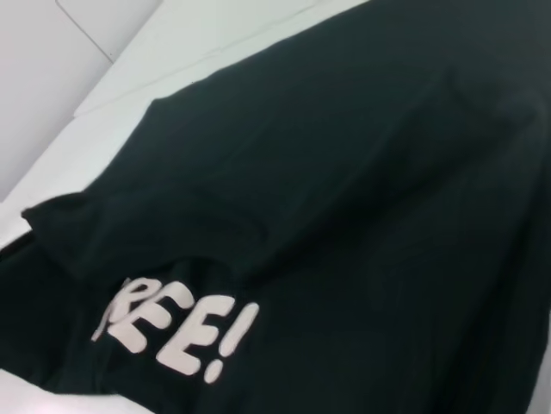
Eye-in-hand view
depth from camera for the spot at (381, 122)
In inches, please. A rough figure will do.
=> 14 inches.
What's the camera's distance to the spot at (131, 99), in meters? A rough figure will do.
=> 0.82 meters.
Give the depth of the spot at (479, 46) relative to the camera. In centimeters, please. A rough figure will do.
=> 36 centimeters.
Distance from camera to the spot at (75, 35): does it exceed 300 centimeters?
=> No.
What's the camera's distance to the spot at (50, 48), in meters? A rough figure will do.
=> 1.01 meters.
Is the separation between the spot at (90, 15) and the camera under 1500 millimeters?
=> Yes.
